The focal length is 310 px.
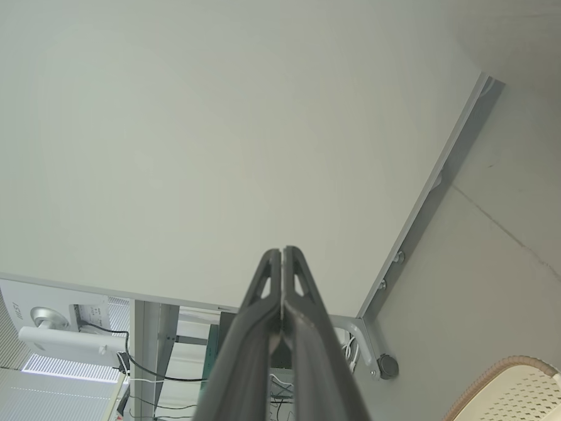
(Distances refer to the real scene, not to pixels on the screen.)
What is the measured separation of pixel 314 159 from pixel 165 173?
1.032ft

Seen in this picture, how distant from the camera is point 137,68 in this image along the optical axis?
53.8 cm

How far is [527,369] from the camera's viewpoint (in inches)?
13.22

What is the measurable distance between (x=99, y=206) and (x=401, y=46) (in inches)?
27.33

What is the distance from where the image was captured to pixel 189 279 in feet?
2.55

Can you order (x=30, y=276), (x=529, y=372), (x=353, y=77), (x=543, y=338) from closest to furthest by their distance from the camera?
(x=529, y=372)
(x=543, y=338)
(x=353, y=77)
(x=30, y=276)

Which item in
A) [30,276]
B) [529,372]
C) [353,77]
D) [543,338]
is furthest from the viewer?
[30,276]

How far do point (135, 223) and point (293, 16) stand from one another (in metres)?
0.53

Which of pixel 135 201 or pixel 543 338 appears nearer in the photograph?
pixel 543 338

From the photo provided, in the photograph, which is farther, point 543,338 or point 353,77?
point 353,77

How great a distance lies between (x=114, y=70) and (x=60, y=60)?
9.2 cm

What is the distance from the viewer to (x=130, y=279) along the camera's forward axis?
0.76m

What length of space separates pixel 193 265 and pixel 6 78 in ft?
1.72

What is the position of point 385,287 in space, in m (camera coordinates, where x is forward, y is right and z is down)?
(0.873, 0.295, 0.217)

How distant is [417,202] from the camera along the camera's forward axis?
71.9cm

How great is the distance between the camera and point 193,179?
0.65m

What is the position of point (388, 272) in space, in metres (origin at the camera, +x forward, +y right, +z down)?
(0.856, 0.296, 0.171)

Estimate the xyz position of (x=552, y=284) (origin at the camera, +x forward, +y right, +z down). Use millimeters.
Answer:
(470, 421, 115)

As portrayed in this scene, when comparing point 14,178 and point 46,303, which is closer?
point 14,178

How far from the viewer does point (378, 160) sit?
66.4 cm

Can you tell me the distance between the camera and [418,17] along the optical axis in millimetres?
538

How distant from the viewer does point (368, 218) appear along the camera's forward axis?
2.399 feet

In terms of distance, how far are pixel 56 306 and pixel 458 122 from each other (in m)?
1.15
